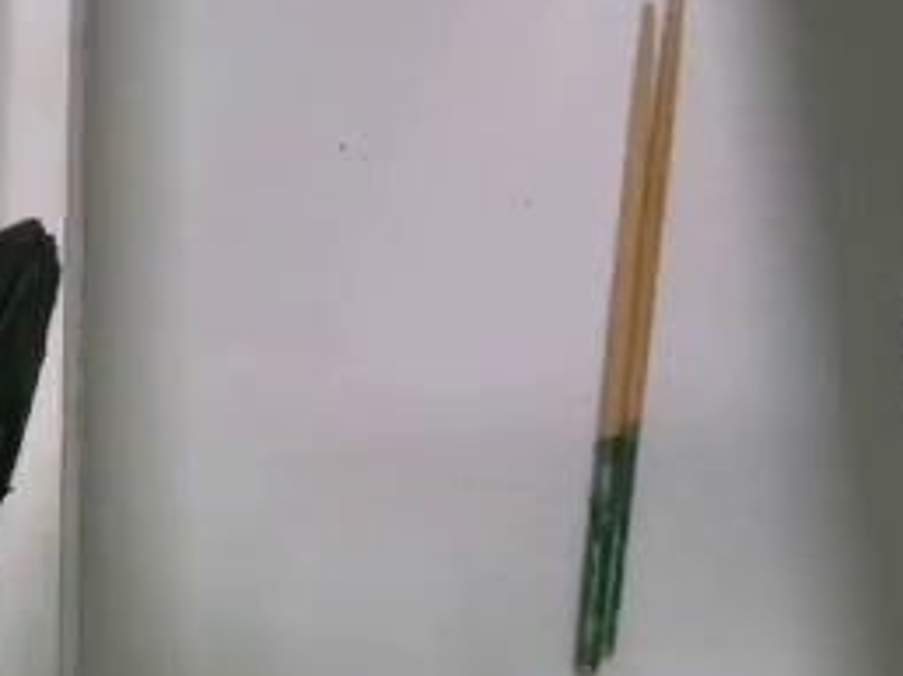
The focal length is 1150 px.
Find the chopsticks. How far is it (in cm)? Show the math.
Pixel: (624, 323)
Edge pixels: (595, 671), (663, 2)
Size in pixels = √((663 − 595)² + (671 − 2)²) = 672 px
True size ≈ 23.0 cm
Depth = focal length × true size / size in pixels = 1150 × 23.0 / 672 = 39.4 cm
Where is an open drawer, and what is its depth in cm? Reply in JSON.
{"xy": [22, 183], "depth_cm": 21.5}
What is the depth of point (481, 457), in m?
0.36
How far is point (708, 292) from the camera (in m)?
0.39
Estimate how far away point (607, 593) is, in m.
0.35
